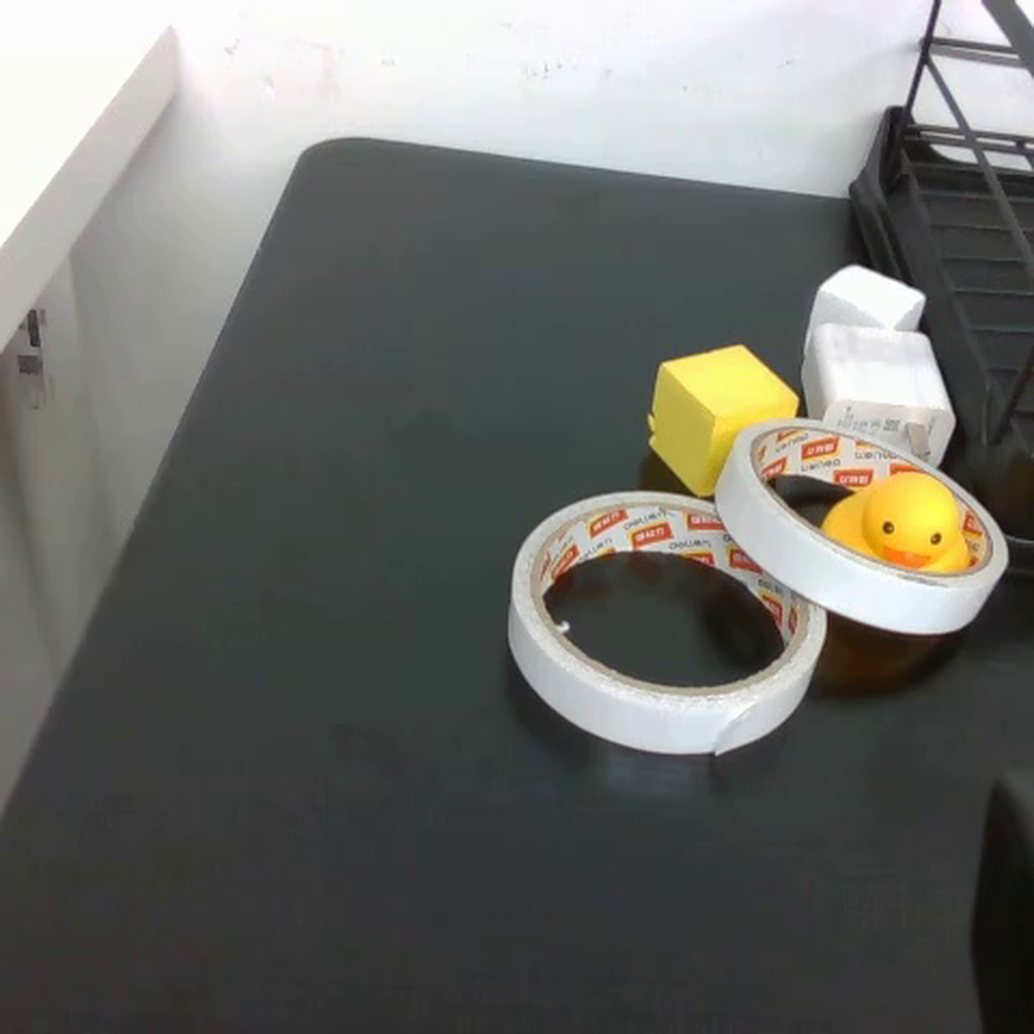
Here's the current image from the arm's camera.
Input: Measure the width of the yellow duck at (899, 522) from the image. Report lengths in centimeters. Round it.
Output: roughly 4 centimeters
